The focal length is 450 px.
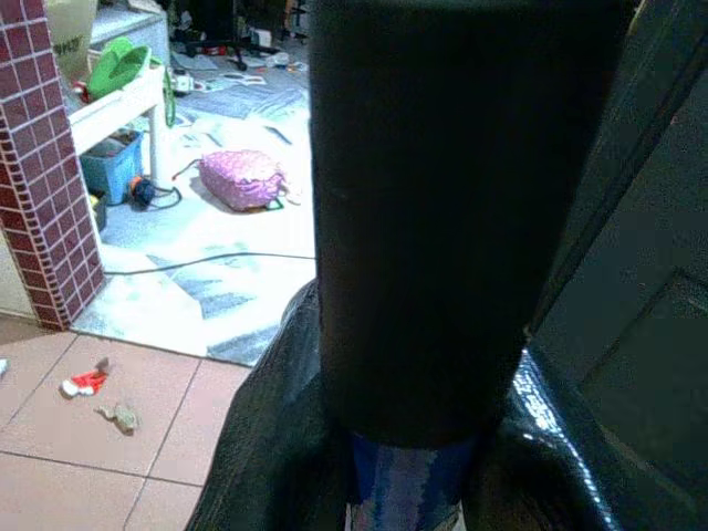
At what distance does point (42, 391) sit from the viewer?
35.38 inches

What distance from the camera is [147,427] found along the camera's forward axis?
88.3cm

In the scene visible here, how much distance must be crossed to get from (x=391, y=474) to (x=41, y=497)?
96.8 cm

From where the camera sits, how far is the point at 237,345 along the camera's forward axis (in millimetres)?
1067

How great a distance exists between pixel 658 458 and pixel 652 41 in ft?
2.188

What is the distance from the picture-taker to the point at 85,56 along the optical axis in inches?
49.08

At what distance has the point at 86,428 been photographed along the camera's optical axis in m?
0.863

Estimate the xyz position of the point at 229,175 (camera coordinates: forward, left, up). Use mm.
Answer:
(1408, 387, 264)

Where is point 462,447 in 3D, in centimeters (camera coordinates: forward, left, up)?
(6.1, -1.5, -2.5)

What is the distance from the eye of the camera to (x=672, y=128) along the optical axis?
0.617 meters

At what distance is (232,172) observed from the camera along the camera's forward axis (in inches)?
55.63

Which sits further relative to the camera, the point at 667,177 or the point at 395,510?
the point at 667,177

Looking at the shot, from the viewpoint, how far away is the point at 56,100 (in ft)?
2.715

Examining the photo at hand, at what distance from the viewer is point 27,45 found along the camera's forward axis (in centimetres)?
73.4

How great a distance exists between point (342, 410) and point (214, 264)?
49.70 inches

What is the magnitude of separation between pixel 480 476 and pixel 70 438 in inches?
39.49

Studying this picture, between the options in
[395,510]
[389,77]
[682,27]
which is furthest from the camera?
[682,27]

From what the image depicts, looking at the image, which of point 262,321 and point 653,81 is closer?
point 653,81

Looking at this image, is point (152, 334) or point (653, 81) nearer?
point (653, 81)

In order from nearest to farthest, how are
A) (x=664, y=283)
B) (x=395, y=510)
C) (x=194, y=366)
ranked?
(x=395, y=510), (x=664, y=283), (x=194, y=366)

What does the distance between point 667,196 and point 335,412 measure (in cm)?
74.8

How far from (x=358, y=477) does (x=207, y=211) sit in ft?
4.824

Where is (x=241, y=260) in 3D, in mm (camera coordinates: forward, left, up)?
(1298, 322, -2)
